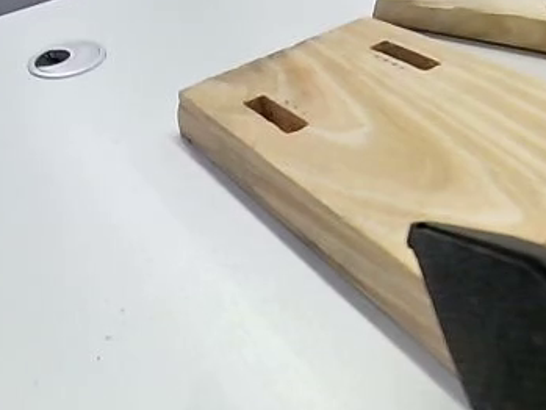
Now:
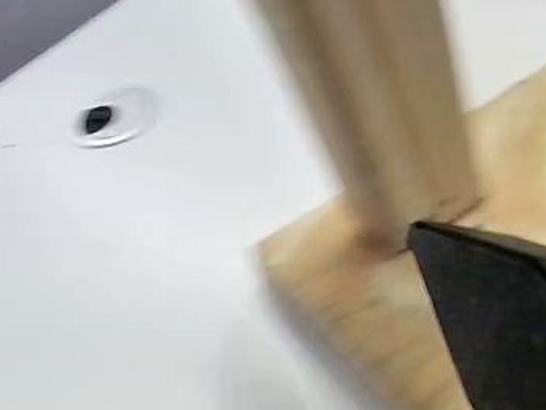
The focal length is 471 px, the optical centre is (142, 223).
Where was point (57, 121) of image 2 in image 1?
[23, 52]
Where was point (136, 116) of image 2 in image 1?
[85, 62]
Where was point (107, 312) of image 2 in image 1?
out of view
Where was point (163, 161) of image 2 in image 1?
[85, 100]
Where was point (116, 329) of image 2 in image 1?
out of view
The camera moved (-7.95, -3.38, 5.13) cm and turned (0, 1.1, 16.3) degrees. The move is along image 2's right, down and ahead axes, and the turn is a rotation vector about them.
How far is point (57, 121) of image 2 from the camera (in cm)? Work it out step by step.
In image 1: (23, 52)
Lens distortion: small
Without the rotation = (23, 52) rotated by (0, -1.1, -16.3) degrees = (-30, 93)
Shift in x = -30 - 57 = -87 px
Pixels from centre = -30 - 142 = -172 px
Depth = (focal length * move right - pixels from centre * move ahead) / shift = (471 * (-7.95) - (-172) * 5.13) / (-87) = (-3744.45 - (-882.36)) / (-87) = -2862.09 / (-87) = 32.9 cm
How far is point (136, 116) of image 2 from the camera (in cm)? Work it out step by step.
In image 1: (85, 62)
Lens distortion: small
Without the rotation = (85, 62) rotated by (0, -1.1, -16.3) degrees = (33, 85)
Shift in x = 33 - 136 = -103 px
Pixels from centre = 33 - 142 = -109 px
Depth = (focal length * move right - pixels from centre * move ahead) / shift = (471 * (-7.95) - (-109) * 5.13) / (-103) = (-3744.45 - (-559.17)) / (-103) = -3185.28 / (-103) = 30.9 cm
